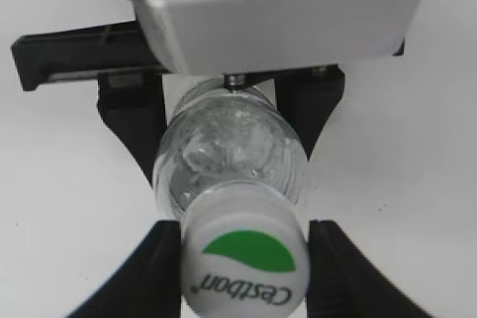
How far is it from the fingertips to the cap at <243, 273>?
11 millimeters
